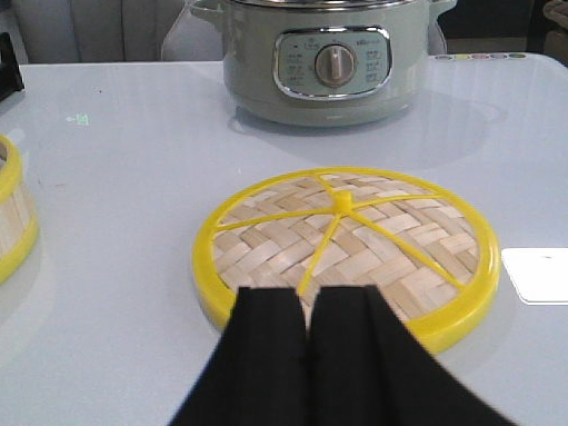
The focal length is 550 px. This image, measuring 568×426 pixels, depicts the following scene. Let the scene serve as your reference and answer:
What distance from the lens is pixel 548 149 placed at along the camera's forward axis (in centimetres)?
55.5

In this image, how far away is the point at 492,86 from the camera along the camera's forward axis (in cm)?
71.8

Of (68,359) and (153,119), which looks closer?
(68,359)

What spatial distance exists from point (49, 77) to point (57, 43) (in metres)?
0.76

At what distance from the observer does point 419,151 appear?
560 mm

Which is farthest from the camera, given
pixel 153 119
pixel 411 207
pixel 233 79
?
pixel 153 119

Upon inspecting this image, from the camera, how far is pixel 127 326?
14.41 inches

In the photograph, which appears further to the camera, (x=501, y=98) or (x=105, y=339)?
(x=501, y=98)

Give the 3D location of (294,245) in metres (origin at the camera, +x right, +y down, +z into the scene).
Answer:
(0.007, 0.022, 0.372)

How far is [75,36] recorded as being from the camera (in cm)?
149.6

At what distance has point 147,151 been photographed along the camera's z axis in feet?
1.92

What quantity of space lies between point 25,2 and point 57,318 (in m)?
1.30

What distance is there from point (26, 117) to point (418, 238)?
20.84 inches

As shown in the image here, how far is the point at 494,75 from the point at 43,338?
25.72 inches

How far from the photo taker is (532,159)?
0.54 m

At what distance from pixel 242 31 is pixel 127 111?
20.6cm

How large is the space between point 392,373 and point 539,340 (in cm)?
29.7

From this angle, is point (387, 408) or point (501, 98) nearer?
point (387, 408)

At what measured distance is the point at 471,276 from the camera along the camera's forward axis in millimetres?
355

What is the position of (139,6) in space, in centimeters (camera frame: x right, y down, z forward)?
(-38.2, -54.7, 144.0)

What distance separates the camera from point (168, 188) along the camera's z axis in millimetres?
519

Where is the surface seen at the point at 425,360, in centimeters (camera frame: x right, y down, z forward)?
(2.2, 2.3, 8.6)

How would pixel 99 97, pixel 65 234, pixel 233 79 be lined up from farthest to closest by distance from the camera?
pixel 99 97, pixel 233 79, pixel 65 234
